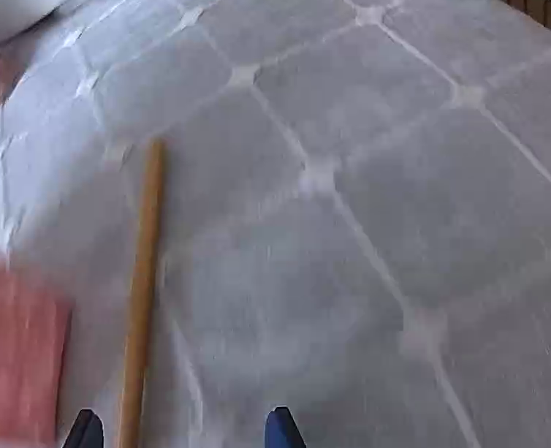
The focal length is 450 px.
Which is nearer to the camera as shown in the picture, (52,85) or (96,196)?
(96,196)

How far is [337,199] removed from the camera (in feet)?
0.520

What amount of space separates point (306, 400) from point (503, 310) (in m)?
0.067

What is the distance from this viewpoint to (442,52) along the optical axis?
17.9 centimetres

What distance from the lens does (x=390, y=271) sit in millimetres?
140

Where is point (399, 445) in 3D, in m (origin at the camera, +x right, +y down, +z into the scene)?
(0.037, 0.059, 0.112)

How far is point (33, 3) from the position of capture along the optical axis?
11.12 inches

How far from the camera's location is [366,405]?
12.1cm

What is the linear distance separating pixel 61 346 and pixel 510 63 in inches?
8.67

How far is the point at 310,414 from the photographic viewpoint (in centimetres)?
12.4

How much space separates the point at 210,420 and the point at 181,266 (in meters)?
0.058

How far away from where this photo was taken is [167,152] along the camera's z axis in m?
0.194

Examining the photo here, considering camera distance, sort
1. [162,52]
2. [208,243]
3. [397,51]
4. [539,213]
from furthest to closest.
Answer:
1. [162,52]
2. [397,51]
3. [208,243]
4. [539,213]

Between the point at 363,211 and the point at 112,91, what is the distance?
15.7 cm

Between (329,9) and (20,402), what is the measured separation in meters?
0.223

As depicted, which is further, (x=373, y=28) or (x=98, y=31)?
(x=98, y=31)

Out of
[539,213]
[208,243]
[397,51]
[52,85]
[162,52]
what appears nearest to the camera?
[539,213]

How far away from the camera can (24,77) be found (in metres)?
0.279

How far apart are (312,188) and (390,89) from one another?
0.186 feet

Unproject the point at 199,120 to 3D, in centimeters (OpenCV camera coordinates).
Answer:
(-3.2, -4.7, 19.8)

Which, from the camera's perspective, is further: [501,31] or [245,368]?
[501,31]

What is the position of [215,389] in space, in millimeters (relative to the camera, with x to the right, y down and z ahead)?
(-18, 53, 136)

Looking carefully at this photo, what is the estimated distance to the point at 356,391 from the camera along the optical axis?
0.124m
